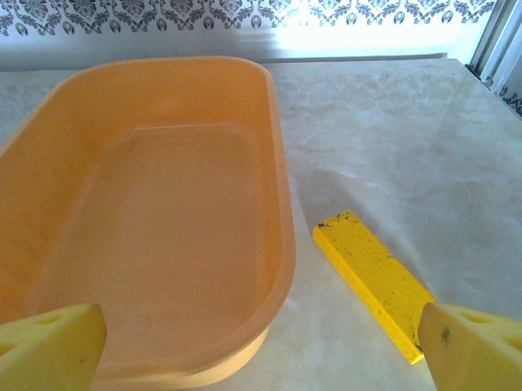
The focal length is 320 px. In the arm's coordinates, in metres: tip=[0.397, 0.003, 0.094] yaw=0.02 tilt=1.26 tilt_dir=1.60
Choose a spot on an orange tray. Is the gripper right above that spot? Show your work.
Orange tray: at (147, 212)
Spot straight below the gripper: (265, 346)
Gap right in the image: about -0.085 m
Gap up in the image: about 0.118 m
Image right, in the arm's axes = (cos(yaw), sin(yaw)) = (cos(0.02), sin(0.02)) = (1.000, 0.020)
Image up, in the arm's axes = (-sin(yaw), cos(yaw)) = (-0.020, 1.000)
Move = gap right * image right + gap up * image up = -0.085 * (1.000, 0.020) + 0.118 * (-0.020, 1.000) = (-0.087, 0.116) m
New position = tip + move = (0.397, 0.003) + (-0.087, 0.116) = (0.310, 0.119) m
Distance to move = sqrt((-0.087)^2 + 0.116^2) = 0.145 m
Lined up (within 0.02 m)? 0.145 >= 0.02, so no
